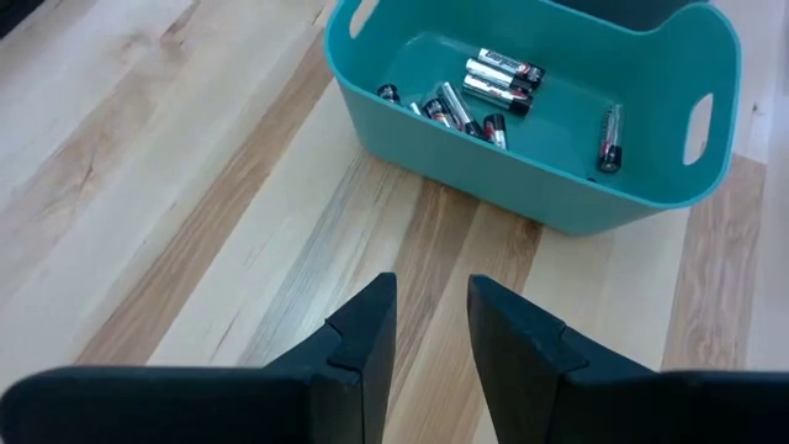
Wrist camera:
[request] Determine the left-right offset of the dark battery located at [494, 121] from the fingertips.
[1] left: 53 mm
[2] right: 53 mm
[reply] [2] right: 53 mm
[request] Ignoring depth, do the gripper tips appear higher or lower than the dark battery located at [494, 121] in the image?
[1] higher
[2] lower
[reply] [2] lower
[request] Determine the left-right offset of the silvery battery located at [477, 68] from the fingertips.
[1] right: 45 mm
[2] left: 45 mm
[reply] [1] right: 45 mm
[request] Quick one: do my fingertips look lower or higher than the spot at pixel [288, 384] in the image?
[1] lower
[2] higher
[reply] [2] higher
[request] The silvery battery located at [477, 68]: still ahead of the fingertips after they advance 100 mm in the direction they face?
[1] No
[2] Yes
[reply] [2] Yes
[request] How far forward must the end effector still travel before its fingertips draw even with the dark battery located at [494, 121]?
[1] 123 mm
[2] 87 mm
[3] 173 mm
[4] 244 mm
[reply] [3] 173 mm
